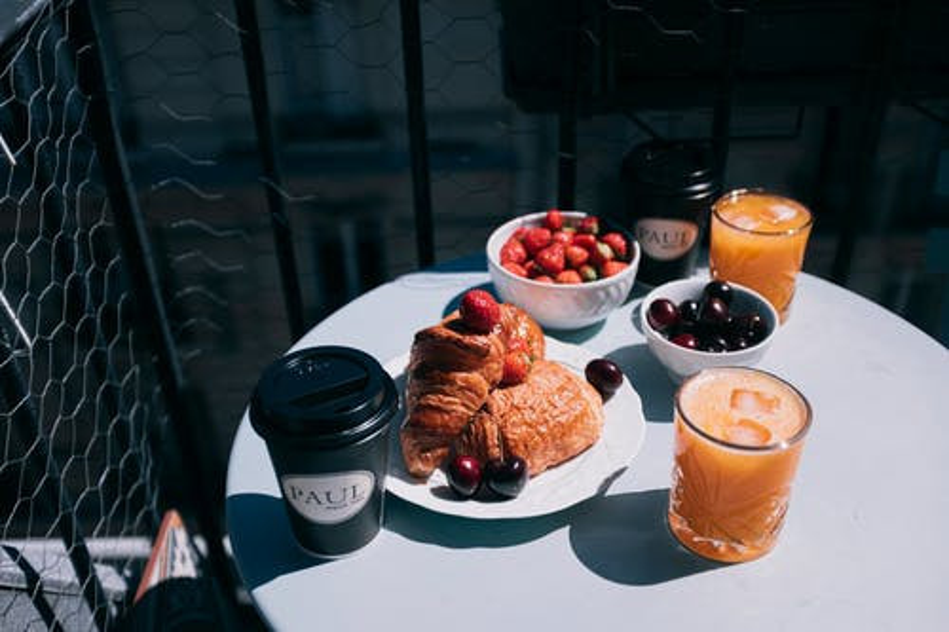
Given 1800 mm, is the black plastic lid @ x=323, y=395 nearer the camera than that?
Yes.
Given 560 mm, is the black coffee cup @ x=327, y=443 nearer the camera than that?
No.
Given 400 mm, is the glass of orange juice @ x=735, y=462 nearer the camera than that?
No.
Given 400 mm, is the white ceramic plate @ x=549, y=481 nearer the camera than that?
No.
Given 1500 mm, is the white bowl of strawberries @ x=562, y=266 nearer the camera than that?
Yes.
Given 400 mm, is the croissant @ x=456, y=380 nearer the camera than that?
No.
